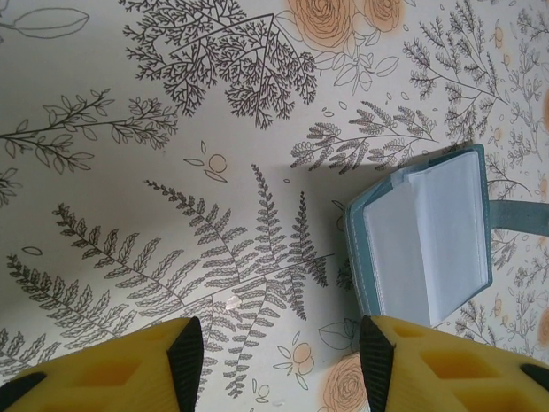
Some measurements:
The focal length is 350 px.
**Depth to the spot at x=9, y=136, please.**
0.101 m

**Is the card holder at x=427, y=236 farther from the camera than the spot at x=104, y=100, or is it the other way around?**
the card holder at x=427, y=236

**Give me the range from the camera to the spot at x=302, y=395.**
0.169 m

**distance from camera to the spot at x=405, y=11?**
0.187 m

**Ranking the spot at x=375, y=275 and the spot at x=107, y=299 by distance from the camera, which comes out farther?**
the spot at x=375, y=275

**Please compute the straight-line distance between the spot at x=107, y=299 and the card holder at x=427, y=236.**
0.166 m

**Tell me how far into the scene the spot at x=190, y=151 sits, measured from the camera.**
0.130 m

